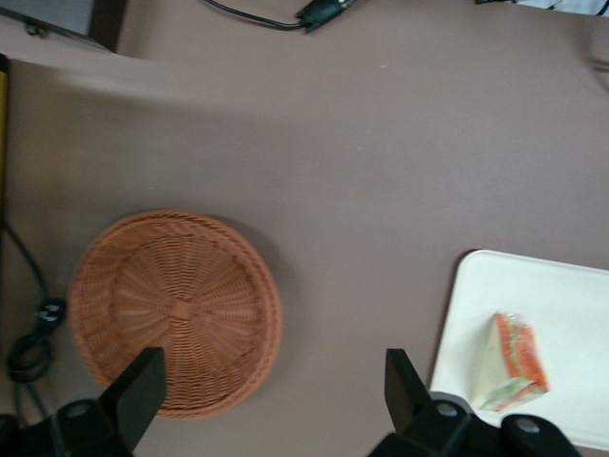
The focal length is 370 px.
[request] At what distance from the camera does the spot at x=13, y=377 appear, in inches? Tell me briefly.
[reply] The spot at x=13, y=377 has a depth from the camera of 21.8 in.
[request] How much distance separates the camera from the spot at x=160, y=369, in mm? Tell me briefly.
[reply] The spot at x=160, y=369 is at a depth of 145 mm.
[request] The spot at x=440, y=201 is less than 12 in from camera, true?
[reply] no
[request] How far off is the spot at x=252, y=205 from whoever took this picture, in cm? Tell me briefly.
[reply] The depth of the spot at x=252, y=205 is 53.4 cm.
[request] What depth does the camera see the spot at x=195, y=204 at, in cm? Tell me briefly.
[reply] From where the picture was taken, the spot at x=195, y=204 is about 53.7 cm away.
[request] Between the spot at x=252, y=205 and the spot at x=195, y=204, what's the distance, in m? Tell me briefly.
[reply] The spot at x=252, y=205 and the spot at x=195, y=204 sit about 0.084 m from each other.
